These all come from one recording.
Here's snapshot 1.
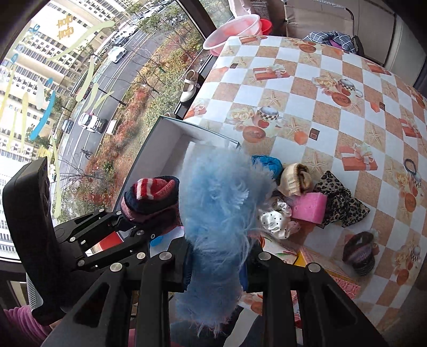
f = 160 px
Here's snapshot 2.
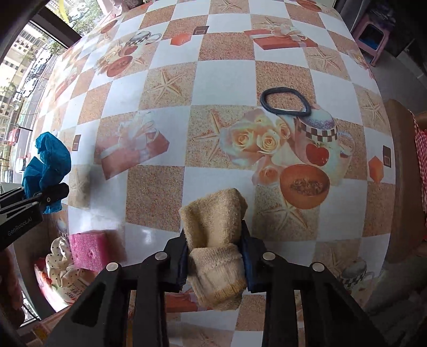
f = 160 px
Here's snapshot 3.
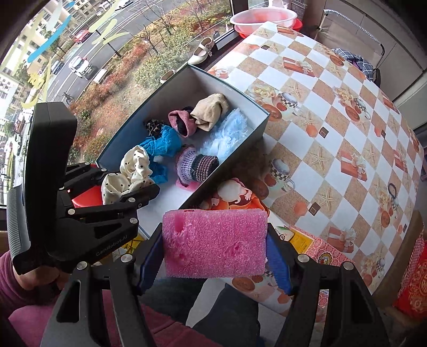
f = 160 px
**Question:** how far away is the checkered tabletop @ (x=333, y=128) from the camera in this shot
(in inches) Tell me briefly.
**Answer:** The camera depth at the checkered tabletop @ (x=333, y=128) is 11.9 inches.

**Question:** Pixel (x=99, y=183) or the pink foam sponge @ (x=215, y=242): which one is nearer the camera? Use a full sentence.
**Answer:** Between pixel (x=99, y=183) and the pink foam sponge @ (x=215, y=242), the one that comes first in depth is the pink foam sponge @ (x=215, y=242).

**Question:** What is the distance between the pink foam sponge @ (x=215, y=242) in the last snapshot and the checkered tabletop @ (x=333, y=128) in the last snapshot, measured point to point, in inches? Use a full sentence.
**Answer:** The actual distance between the pink foam sponge @ (x=215, y=242) in the last snapshot and the checkered tabletop @ (x=333, y=128) in the last snapshot is close to 15.2 inches.

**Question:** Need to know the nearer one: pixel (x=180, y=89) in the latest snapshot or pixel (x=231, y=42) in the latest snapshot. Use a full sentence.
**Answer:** Of pixel (x=180, y=89) in the latest snapshot and pixel (x=231, y=42) in the latest snapshot, the camera is closer to pixel (x=180, y=89) in the latest snapshot.

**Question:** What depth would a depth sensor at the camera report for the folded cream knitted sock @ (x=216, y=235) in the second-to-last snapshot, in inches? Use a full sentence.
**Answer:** In camera coordinates, the folded cream knitted sock @ (x=216, y=235) in the second-to-last snapshot has a depth of 3.5 inches.

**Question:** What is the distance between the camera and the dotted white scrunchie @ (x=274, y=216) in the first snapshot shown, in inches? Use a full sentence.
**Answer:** The image puts the dotted white scrunchie @ (x=274, y=216) in the first snapshot shown at a depth of 9.6 inches.

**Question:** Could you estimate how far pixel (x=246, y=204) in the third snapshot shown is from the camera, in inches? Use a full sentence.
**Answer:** The z-distance from the camera to pixel (x=246, y=204) in the third snapshot shown is 10.1 inches.

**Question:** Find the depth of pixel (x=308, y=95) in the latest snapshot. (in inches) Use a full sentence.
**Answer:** Pixel (x=308, y=95) in the latest snapshot has a depth from the camera of 12.6 inches.

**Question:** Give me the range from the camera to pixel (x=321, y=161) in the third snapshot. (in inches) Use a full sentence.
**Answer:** The camera depth at pixel (x=321, y=161) in the third snapshot is 11.9 inches.

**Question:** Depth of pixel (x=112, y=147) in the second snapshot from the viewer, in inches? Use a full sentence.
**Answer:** Pixel (x=112, y=147) in the second snapshot is at a depth of 6.5 inches.

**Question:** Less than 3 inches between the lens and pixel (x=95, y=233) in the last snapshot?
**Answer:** No.

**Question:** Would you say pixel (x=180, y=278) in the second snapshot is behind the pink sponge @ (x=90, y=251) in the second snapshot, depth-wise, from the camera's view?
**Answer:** No.

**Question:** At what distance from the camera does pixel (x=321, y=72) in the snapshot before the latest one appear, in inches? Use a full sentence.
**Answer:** Pixel (x=321, y=72) in the snapshot before the latest one sits 5.2 inches from the camera.

